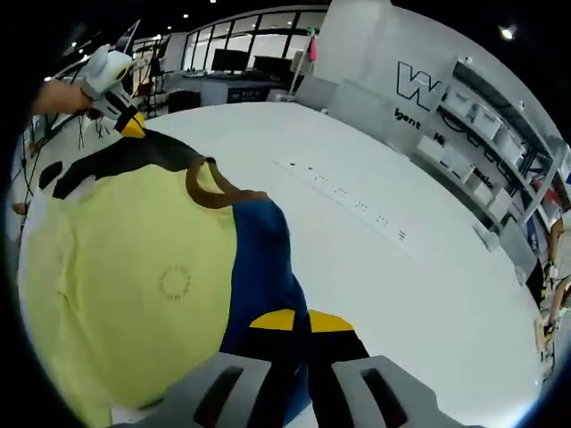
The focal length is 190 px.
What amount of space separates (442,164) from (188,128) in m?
2.076

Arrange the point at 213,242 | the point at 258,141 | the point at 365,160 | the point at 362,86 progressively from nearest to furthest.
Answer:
the point at 213,242, the point at 258,141, the point at 365,160, the point at 362,86

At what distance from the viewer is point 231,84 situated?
1521mm

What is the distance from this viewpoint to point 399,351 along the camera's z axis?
0.140 meters

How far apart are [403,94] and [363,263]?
97.32 inches

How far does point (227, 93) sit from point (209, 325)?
215.4 cm

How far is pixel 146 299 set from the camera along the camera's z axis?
115 mm

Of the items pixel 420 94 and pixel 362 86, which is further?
pixel 420 94

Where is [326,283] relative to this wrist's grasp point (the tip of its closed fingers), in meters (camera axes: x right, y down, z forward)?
(0.019, 0.007, 0.055)

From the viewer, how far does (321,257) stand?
20.5 centimetres

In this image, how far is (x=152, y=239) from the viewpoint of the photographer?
0.154 m

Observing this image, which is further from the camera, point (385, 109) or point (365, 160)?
point (385, 109)

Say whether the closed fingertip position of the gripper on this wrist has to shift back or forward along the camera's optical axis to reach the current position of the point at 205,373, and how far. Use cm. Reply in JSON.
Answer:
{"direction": "back", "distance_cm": 8.2}

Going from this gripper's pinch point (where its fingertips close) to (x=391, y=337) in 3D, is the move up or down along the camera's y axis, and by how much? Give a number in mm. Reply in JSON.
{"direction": "down", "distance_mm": 63}

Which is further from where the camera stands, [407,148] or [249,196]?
[407,148]

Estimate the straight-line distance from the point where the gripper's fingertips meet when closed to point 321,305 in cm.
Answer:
4.5

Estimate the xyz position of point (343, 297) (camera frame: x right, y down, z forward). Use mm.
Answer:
(48, 75, 176)

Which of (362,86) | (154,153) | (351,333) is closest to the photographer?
(351,333)

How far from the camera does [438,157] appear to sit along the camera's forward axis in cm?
135.3

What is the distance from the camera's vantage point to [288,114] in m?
0.627

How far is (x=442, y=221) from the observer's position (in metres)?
0.371

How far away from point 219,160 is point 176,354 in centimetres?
28.8

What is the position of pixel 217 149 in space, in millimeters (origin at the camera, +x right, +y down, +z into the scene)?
(-149, -139, 316)

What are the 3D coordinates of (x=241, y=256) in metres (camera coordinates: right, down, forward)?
(-0.048, 0.030, 0.161)

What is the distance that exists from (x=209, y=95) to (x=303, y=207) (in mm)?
2291

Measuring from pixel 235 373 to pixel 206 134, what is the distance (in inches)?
17.23

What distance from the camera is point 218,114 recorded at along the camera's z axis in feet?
1.557
